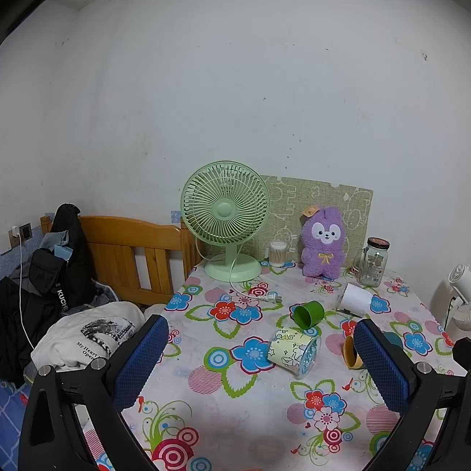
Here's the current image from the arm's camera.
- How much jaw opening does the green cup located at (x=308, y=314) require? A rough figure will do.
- About 7 centimetres.
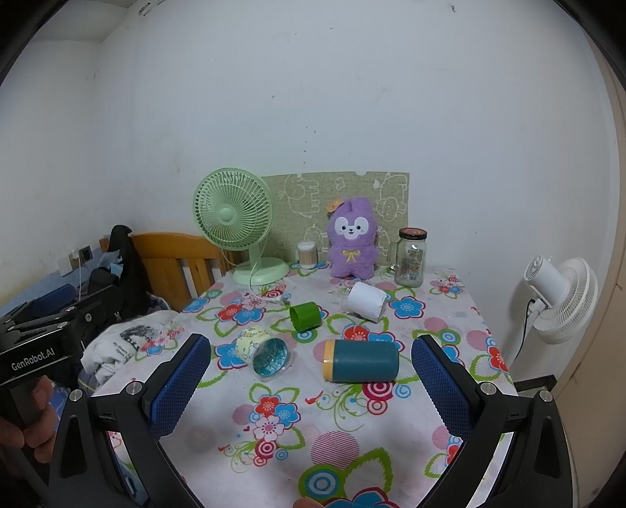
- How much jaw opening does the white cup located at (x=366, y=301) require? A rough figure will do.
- About 8 centimetres.
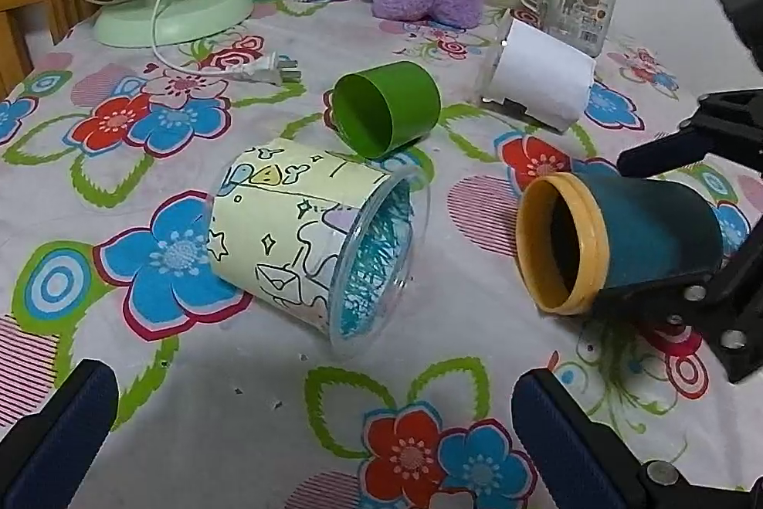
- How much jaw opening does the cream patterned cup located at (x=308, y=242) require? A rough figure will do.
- About 6 centimetres.
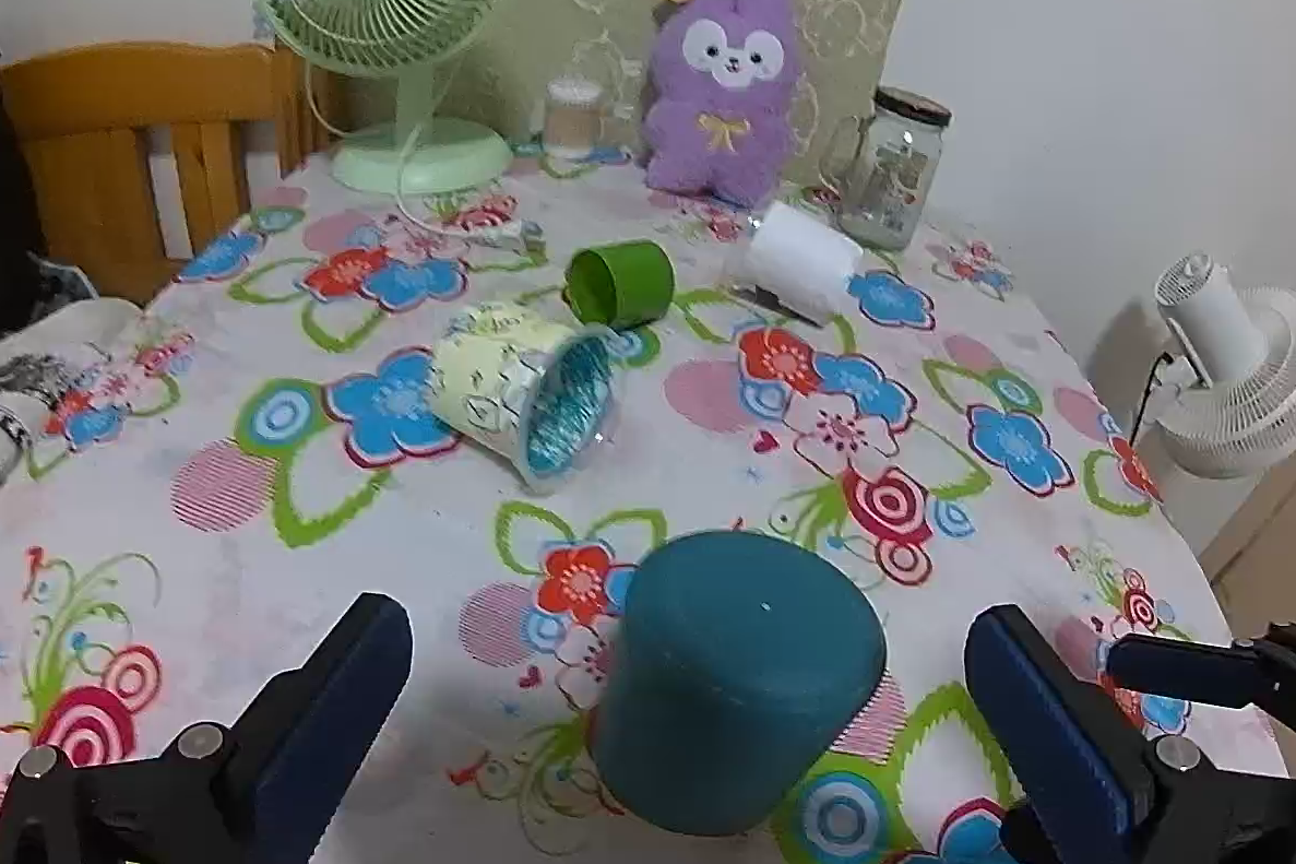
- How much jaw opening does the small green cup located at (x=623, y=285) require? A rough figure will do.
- About 7 centimetres.
